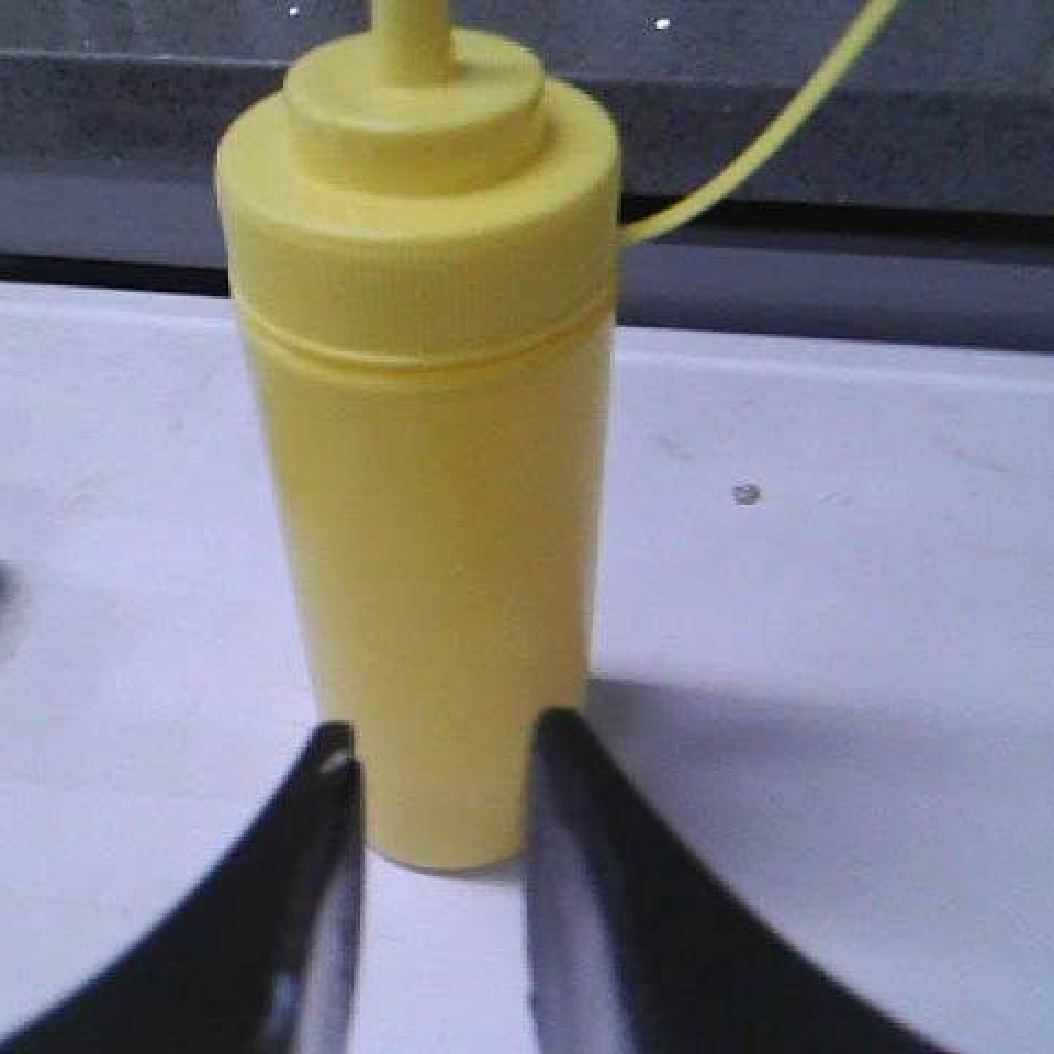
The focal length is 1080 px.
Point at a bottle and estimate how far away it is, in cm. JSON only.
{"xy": [418, 196], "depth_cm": 14.6}
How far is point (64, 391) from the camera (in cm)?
40.3
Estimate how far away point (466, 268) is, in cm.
14.4
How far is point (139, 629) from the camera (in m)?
0.319
